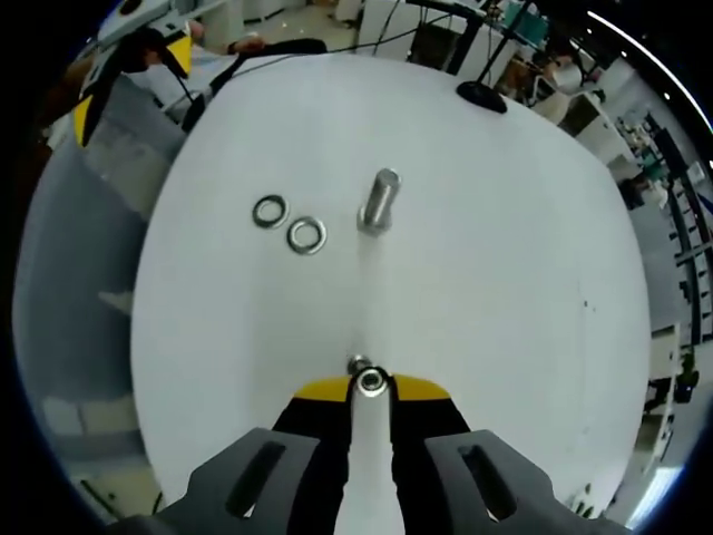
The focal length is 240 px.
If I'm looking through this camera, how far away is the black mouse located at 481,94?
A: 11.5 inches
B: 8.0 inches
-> A
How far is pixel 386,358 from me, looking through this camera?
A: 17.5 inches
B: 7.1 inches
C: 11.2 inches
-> B
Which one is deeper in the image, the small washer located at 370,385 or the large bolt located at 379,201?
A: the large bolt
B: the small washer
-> A
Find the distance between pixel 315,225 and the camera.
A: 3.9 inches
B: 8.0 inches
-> B
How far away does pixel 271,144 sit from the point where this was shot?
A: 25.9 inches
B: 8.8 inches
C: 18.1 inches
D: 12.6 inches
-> B
